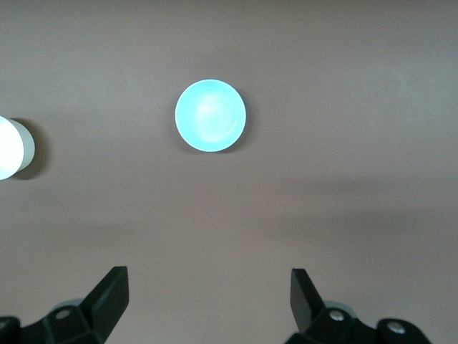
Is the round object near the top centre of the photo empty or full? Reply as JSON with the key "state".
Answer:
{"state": "empty"}
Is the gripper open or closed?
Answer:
Wide open
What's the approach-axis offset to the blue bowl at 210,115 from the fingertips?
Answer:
approx. 357 mm
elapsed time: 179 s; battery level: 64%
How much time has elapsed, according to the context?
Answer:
The elapsed time is 179 s.
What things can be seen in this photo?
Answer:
There is a light blue bowl, a white rounded object cut off at the left edge, and two black gripper fingers on a plain grey surface.
